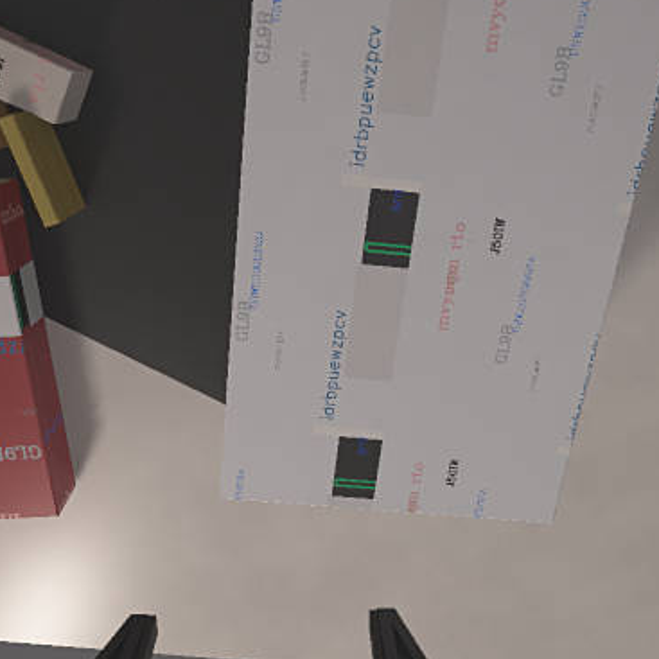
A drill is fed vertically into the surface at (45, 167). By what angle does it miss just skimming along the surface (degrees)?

approx. 1 deg

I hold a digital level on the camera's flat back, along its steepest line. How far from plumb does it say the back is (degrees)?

approx. 68 deg

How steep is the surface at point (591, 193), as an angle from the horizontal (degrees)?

approx. 0 deg

